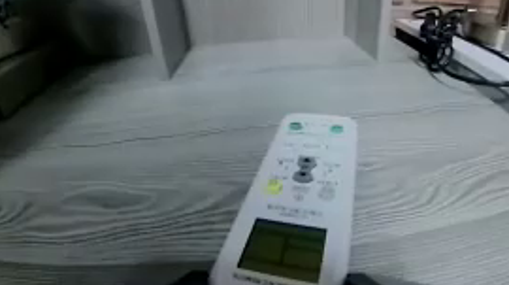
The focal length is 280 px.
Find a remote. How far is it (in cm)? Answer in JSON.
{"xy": [295, 208], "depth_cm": 12.2}
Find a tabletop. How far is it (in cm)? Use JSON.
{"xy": [477, 189], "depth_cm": 14.9}
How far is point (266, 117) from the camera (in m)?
0.230
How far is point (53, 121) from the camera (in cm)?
25.4
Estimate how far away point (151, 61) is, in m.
0.385
